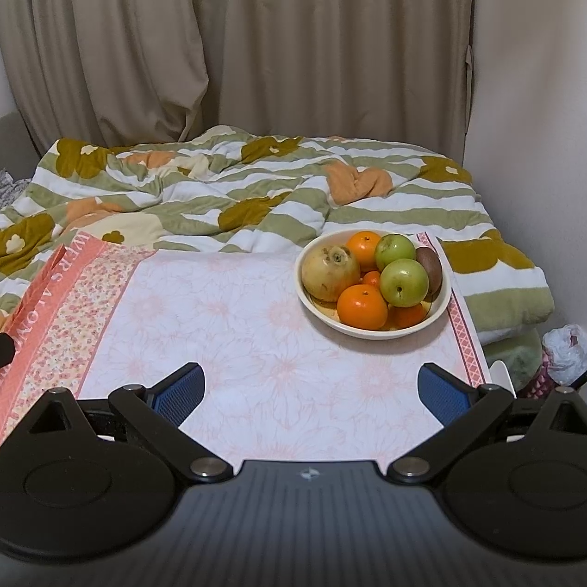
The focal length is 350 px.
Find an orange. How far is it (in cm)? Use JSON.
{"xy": [363, 307], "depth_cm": 37.4}
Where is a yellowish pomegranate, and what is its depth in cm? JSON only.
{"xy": [330, 273], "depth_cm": 39.9}
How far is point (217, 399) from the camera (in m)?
0.342
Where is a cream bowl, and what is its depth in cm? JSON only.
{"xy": [440, 303], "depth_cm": 39.9}
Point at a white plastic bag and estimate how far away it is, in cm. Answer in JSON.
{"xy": [568, 347], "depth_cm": 66.8}
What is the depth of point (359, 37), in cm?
113.9
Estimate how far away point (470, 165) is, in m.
1.296
